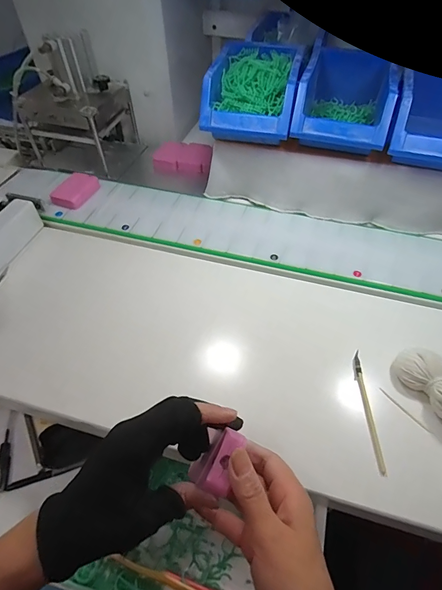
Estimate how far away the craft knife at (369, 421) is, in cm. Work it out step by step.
Edge pixels: (354, 355), (382, 475)
Real size parallel to the image plane ≈ 12.9 cm
Size in pixels = √((382 - 354)² + (475 - 355)²) = 123 px
Focal length ≈ 350 px
Depth = focal length × real size / size in pixels = 350 × 12.9 / 123 = 36.7 cm
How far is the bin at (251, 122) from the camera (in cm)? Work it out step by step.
Edge pixels: (201, 91), (296, 91)
Real size parallel to the image plane ≈ 14.1 cm
Size in pixels = 296 - 201 = 95 px
Depth = focal length × real size / size in pixels = 350 × 14.1 / 95 = 51.9 cm
